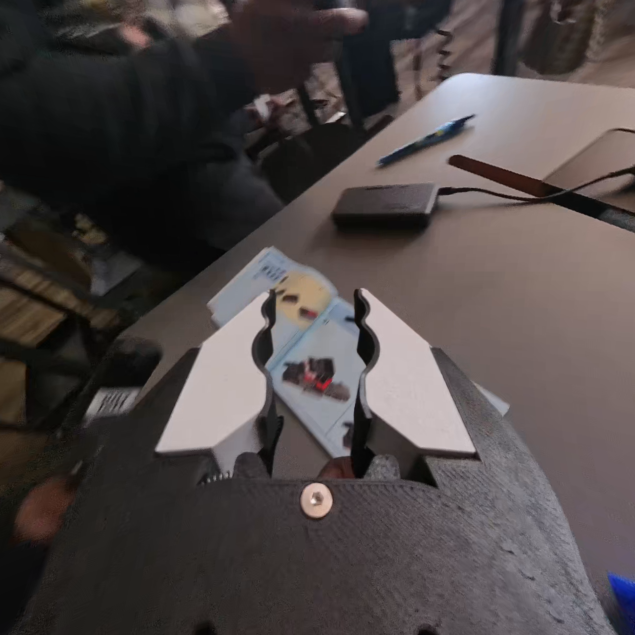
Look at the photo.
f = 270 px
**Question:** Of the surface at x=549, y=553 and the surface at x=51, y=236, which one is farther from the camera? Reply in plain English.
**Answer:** Of the surface at x=51, y=236 and the surface at x=549, y=553, the camera is farther from the surface at x=51, y=236.

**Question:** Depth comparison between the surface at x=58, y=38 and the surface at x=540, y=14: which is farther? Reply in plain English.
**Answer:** Depth comparison of the surface at x=58, y=38 and the surface at x=540, y=14: the farther is the surface at x=540, y=14.

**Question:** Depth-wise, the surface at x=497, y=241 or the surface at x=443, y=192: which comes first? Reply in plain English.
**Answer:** In the depth comparison of the surface at x=497, y=241 and the surface at x=443, y=192, the closer one is the surface at x=497, y=241.

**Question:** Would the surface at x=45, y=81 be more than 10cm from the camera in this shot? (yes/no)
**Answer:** yes

